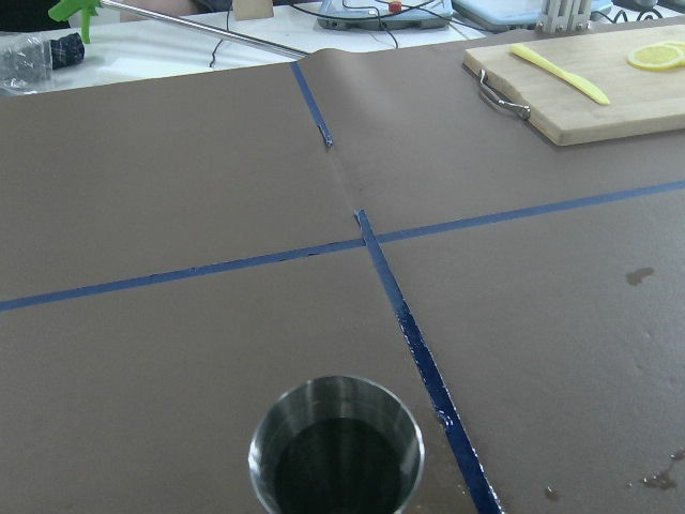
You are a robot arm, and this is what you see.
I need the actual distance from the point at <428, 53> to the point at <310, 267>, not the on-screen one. ~45.5 cm
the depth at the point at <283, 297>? ~34.4 cm
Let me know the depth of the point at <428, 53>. ~68.7 cm
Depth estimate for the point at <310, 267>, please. ~36.7 cm
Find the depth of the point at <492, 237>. ~38.3 cm
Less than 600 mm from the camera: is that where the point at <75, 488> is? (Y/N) Y
